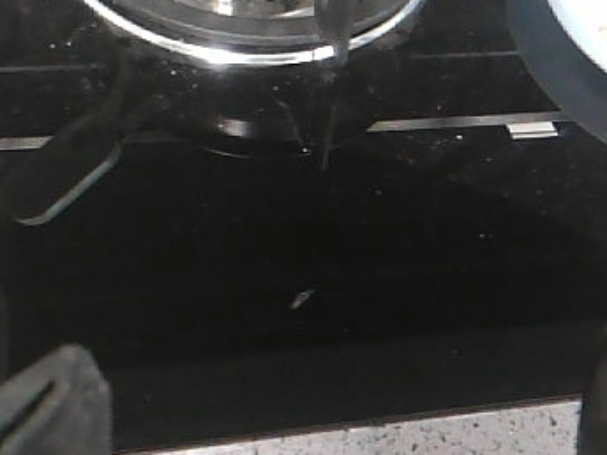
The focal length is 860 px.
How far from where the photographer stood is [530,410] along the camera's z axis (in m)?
0.29

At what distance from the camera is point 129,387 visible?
0.28m

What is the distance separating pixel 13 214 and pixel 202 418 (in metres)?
0.10

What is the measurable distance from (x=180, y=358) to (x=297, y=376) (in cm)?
3.8

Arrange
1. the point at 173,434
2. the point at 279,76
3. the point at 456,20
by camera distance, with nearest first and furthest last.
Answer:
the point at 173,434
the point at 279,76
the point at 456,20

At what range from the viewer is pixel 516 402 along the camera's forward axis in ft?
0.95

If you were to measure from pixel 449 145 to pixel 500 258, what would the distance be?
0.05 m

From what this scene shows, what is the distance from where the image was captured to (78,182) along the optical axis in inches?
12.60

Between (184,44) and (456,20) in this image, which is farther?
(456,20)

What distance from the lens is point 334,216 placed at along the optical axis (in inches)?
12.65

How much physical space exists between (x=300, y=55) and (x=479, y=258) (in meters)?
0.11

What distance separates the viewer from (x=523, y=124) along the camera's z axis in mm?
354

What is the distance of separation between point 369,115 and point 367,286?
0.258 feet

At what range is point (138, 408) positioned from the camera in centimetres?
27.8

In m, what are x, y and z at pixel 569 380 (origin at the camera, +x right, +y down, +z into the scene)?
(0.092, 0.053, 0.294)

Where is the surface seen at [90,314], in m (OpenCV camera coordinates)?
(-0.070, 0.029, 0.293)

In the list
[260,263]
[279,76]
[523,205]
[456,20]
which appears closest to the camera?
[260,263]

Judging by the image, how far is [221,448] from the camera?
0.27 meters

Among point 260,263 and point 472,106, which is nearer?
point 260,263

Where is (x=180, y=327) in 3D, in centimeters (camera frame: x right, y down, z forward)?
(-4.1, 3.3, 29.3)

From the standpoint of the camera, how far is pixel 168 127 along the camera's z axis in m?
0.34

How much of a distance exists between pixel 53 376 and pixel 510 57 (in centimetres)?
31.4

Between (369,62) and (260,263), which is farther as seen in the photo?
(369,62)
